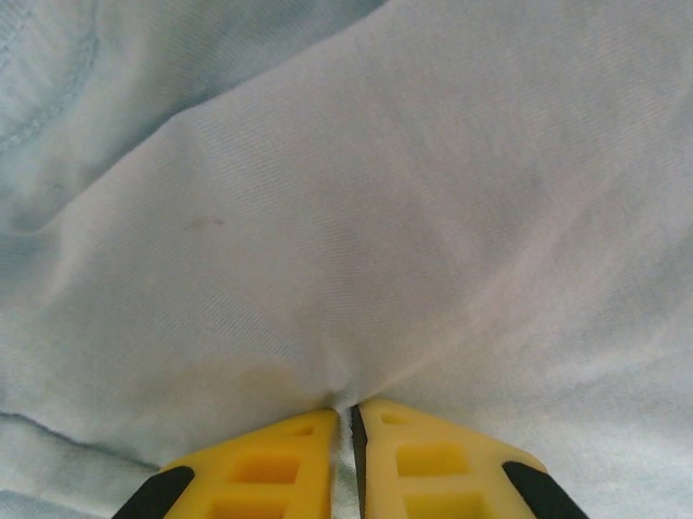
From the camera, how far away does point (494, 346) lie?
0.096 meters

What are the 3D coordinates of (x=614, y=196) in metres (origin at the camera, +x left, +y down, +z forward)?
(-0.049, -0.011, 0.075)

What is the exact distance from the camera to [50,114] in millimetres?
83

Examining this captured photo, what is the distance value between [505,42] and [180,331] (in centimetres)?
8.3

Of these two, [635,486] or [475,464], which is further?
[635,486]

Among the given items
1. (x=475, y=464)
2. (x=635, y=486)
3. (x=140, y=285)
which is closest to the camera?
(x=475, y=464)

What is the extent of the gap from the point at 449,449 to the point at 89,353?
0.079 meters

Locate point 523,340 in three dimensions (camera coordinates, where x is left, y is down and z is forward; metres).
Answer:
(-0.041, 0.018, 0.095)

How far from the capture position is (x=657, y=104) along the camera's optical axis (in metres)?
0.068

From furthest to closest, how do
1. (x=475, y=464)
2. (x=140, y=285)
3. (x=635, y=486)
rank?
(x=635, y=486)
(x=140, y=285)
(x=475, y=464)

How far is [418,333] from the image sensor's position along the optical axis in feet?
0.304

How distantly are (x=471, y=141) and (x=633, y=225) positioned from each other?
0.034 meters

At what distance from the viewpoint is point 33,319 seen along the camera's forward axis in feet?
0.299

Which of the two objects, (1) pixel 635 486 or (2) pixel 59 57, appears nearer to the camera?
(2) pixel 59 57

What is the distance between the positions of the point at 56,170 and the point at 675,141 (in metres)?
0.114

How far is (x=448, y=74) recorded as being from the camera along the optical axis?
0.071 metres

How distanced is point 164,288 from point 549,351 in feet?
0.284

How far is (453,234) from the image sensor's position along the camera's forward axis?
0.278 ft

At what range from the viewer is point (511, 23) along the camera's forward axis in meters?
0.064

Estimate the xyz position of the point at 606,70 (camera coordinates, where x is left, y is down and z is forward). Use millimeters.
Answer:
(-42, -30, 66)

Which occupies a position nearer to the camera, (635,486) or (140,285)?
(140,285)

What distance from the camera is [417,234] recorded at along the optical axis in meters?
0.085

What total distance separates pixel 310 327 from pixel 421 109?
49 mm
